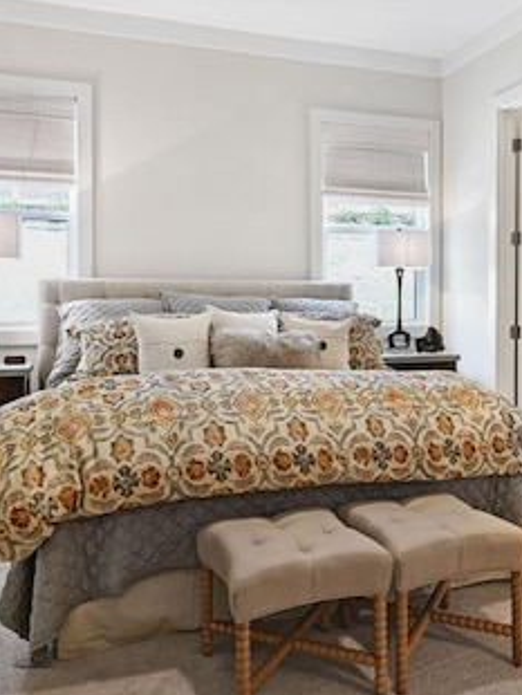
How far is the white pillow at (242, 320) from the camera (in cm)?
360.7
